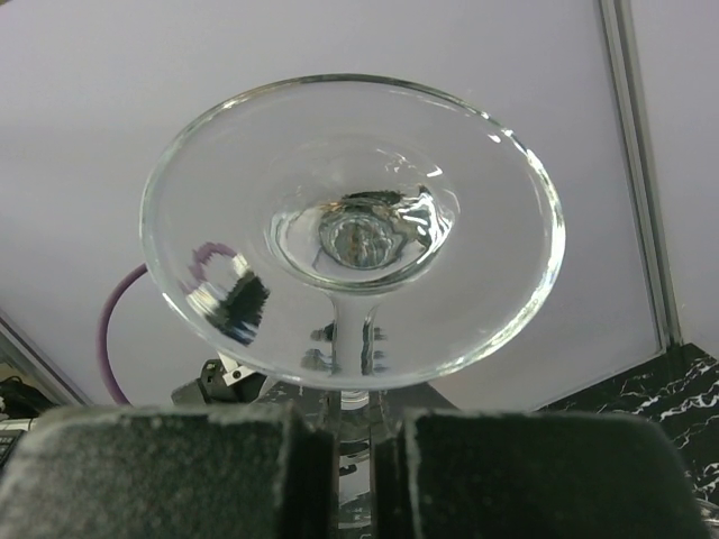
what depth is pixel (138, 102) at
About 59.1cm from the camera.
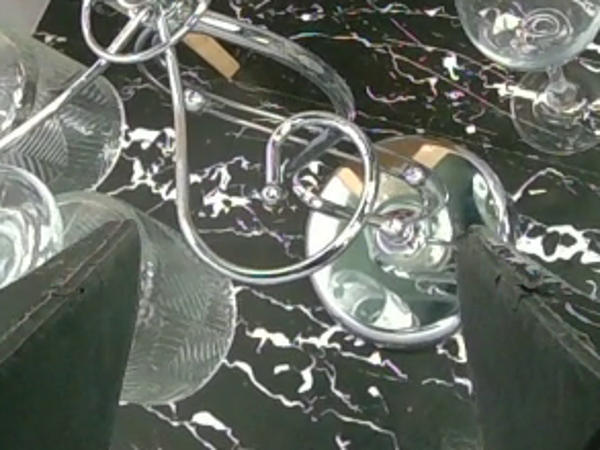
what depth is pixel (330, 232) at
About 55.7cm from the camera.
